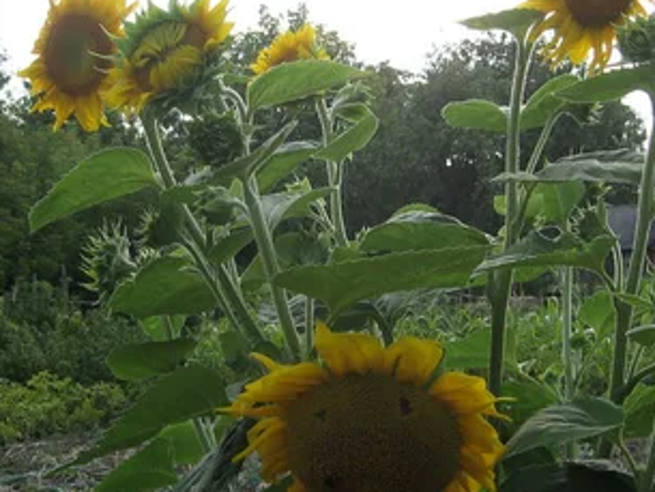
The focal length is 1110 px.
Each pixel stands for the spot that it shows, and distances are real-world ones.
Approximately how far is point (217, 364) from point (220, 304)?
4.17 metres

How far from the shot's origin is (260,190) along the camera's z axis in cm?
117

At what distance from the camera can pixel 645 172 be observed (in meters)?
1.04

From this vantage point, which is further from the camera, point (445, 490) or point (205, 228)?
point (205, 228)

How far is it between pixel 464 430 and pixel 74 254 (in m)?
9.83

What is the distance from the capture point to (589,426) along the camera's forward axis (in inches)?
35.5

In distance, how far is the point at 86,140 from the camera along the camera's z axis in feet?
46.7

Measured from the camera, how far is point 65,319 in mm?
7497

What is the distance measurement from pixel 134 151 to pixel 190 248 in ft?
0.41

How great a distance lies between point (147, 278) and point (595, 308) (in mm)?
539

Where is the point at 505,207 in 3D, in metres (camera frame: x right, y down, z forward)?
(0.21, -0.05, 1.33)

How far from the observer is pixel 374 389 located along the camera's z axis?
3.11ft

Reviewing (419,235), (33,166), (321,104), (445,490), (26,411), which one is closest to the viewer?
(445,490)

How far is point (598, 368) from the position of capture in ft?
14.0

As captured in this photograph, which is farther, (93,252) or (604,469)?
(93,252)

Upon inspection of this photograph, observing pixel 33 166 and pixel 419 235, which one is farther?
pixel 33 166

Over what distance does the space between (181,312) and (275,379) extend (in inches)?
11.7

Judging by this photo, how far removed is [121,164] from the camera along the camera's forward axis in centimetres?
107

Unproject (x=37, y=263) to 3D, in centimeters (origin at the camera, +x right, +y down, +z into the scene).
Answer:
(-259, 15, 997)

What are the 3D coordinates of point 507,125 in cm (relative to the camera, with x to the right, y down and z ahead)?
(19, -13, 118)

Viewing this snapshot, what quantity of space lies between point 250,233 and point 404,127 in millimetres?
16619

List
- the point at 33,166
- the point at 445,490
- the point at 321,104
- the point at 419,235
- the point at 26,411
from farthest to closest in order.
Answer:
the point at 33,166 > the point at 26,411 > the point at 321,104 > the point at 419,235 > the point at 445,490

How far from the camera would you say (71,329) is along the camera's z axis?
7.36m
